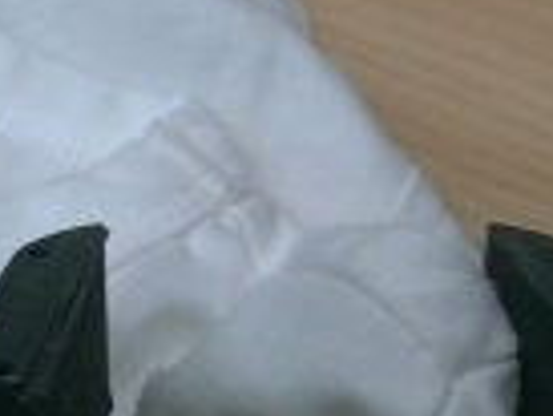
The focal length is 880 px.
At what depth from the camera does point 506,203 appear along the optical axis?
0.175 metres

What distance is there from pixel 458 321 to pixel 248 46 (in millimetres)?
89

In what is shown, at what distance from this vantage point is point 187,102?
0.156 meters

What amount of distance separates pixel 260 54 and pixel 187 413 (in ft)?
0.292

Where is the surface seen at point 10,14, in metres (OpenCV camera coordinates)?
(-0.051, -0.037, 0.167)

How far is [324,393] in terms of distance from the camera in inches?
3.41

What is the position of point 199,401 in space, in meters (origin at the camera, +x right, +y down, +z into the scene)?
(-0.008, 0.021, 0.092)

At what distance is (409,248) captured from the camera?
0.098 metres

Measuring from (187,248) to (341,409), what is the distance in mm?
45

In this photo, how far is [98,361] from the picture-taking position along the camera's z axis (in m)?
0.088

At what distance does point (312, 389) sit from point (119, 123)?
81 mm

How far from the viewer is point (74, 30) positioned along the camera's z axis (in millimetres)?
165

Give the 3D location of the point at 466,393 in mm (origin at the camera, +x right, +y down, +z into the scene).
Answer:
(18, 18, 87)

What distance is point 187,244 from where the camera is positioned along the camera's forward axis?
0.410ft

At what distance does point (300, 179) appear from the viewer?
5.79 inches

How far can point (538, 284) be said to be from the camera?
89mm

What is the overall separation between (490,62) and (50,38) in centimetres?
9.6

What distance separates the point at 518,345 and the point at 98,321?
43 mm
